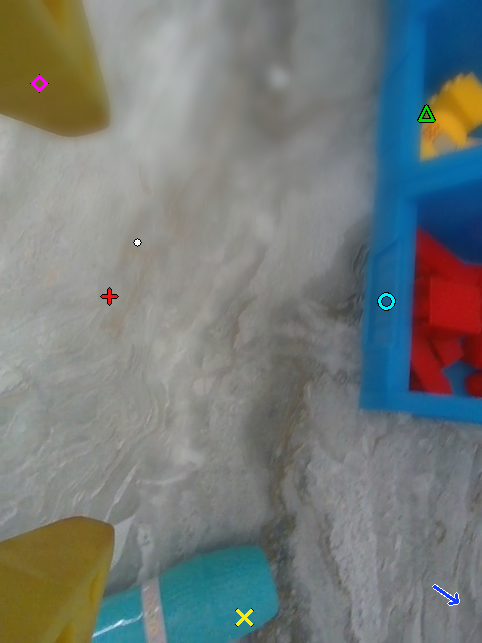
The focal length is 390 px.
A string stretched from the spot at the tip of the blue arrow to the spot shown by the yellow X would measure 17.9 centimeters.
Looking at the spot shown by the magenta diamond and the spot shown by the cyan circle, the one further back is the spot shown by the cyan circle.
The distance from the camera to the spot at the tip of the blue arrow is 28.2 centimeters.
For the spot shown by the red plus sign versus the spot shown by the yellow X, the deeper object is the spot shown by the red plus sign.
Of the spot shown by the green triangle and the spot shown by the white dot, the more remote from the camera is the spot shown by the green triangle.
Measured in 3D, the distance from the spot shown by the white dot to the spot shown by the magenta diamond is 19.3 centimeters.
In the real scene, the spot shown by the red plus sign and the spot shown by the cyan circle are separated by 18.1 centimeters, point to point.
